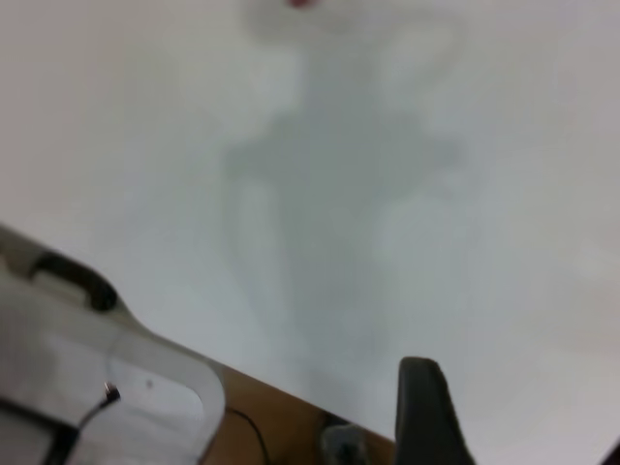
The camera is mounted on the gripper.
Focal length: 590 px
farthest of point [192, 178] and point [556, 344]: Point [556, 344].
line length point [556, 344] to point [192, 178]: 30.6 centimetres.
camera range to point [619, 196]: 42.5 centimetres.
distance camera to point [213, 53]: 37.3 centimetres.
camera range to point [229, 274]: 42.4 centimetres.
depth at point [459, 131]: 40.0 centimetres.
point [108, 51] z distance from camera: 36.9 centimetres.
